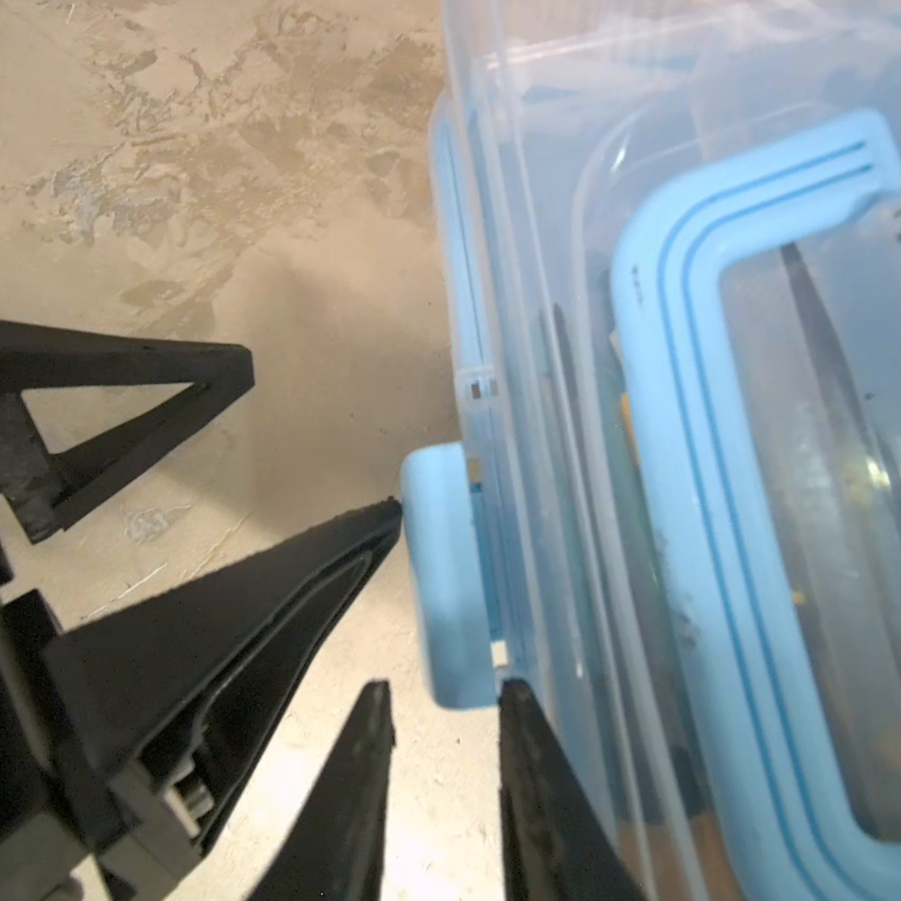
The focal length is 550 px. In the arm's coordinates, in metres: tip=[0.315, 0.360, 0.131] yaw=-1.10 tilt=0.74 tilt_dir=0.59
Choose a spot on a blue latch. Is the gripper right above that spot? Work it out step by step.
Blue latch: at (448, 570)
Going straight down, the gripper lands at: (452, 689)
Offset right in the image: about -0.001 m
Offset up in the image: about 0.024 m
Image right, in the arm's axes = (cos(yaw), sin(yaw)) = (cos(-1.10), sin(-1.10)) = (0.454, -0.891)
Image up, in the arm's axes = (-sin(yaw), cos(yaw)) = (0.891, 0.454)
Move = offset right * image right + offset up * image up = -0.001 * (0.454, -0.891) + 0.024 * (0.891, 0.454) = (0.021, 0.012) m
New position = tip + move = (0.315, 0.360) + (0.021, 0.012) = (0.336, 0.372) m
Length of the move = sqrt(0.021^2 + 0.012^2) = 0.024 m
Lined up (within 0.02 m)? 0.024 >= 0.02, so no
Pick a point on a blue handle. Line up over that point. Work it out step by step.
Blue handle: at (677, 434)
Going straight down, the gripper lands at: (452, 689)
Offset right in the image: about 0.043 m
Offset up in the image: about 0.044 m
Image right, in the arm's axes = (cos(yaw), sin(yaw)) = (cos(-1.10), sin(-1.10)) = (0.454, -0.891)
Image up, in the arm's axes = (-sin(yaw), cos(yaw)) = (0.891, 0.454)
Move = offset right * image right + offset up * image up = 0.043 * (0.454, -0.891) + 0.044 * (0.891, 0.454) = (0.059, -0.018) m
New position = tip + move = (0.315, 0.360) + (0.059, -0.018) = (0.374, 0.342) m
Length of the move = sqrt(0.059^2 + (-0.018)^2) = 0.062 m
Lined up to begin with (within 0.02 m)? 0.062 >= 0.02, so no
